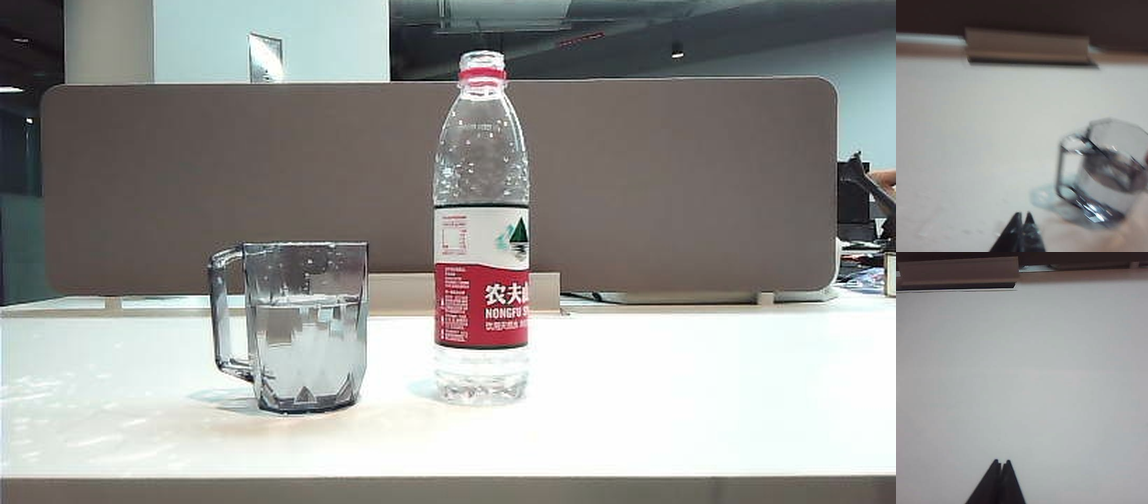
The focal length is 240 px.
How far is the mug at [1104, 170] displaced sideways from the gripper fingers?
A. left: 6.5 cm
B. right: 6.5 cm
B.
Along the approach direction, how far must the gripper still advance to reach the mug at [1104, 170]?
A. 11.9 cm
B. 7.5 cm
A.
